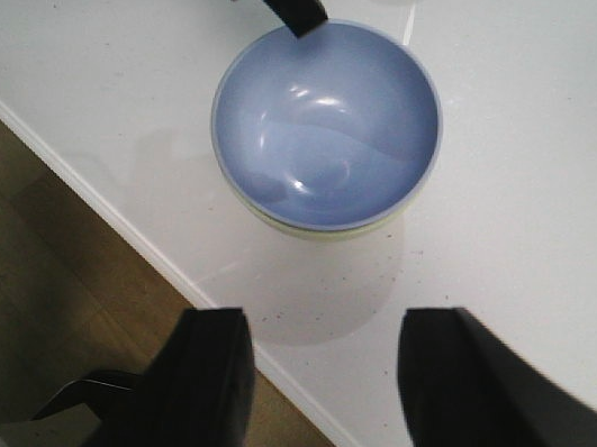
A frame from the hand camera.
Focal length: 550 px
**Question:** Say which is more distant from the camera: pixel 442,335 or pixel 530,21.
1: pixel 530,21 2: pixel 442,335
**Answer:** 1

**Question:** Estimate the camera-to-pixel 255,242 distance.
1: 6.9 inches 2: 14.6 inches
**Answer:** 2

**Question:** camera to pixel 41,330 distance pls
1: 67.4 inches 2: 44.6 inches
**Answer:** 2

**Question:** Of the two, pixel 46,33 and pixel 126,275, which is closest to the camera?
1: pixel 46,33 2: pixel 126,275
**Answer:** 1

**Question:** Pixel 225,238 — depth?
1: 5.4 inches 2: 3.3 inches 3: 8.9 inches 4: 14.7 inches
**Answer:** 4

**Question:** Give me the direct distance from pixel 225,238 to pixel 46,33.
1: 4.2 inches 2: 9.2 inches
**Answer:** 2

